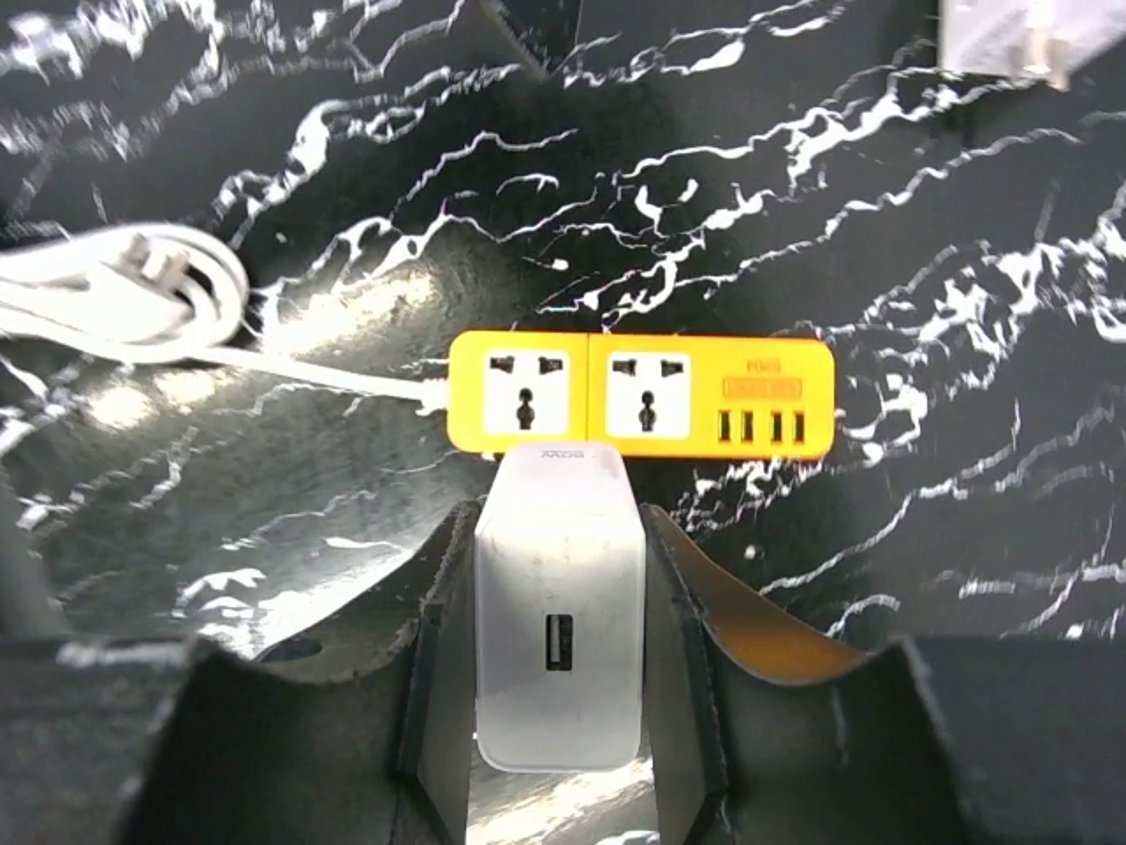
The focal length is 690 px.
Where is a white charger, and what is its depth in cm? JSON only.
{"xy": [560, 532], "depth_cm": 12.3}
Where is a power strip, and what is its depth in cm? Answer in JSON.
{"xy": [646, 395], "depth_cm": 27.9}
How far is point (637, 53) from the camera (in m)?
0.31
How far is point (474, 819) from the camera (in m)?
0.30
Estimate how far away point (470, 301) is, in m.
0.31
